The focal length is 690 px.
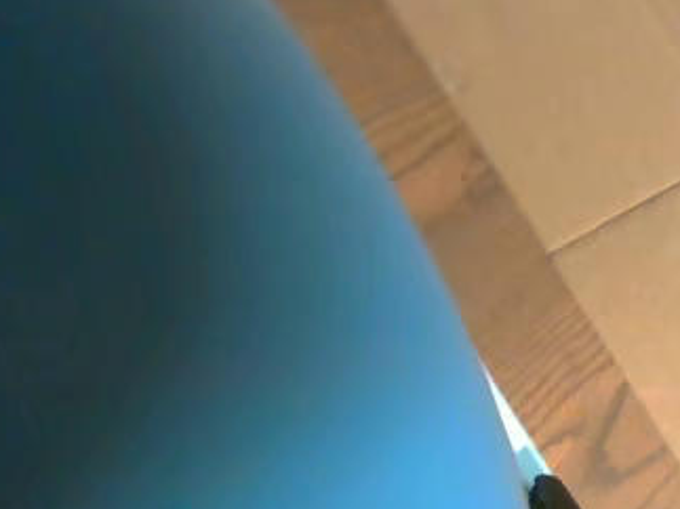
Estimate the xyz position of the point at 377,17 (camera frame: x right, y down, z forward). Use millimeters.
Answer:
(31, -177, 522)

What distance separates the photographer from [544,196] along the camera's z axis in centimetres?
49.5

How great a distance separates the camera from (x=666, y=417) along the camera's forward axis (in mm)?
492

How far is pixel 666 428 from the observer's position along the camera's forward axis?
496mm

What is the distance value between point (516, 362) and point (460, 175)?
143 mm

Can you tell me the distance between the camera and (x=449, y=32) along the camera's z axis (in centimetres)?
49.4

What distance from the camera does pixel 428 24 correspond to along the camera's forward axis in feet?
1.652

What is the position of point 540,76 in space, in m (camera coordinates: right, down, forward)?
(0.139, -0.123, 0.460)

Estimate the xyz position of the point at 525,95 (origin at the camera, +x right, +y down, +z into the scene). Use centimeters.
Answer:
(13.2, -11.2, 47.3)

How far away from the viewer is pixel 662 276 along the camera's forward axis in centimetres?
45.3

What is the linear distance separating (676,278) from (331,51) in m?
0.286

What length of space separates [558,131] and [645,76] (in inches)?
2.87

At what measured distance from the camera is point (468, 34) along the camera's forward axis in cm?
48.4

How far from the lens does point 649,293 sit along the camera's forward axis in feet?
1.523

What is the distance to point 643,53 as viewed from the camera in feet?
1.329
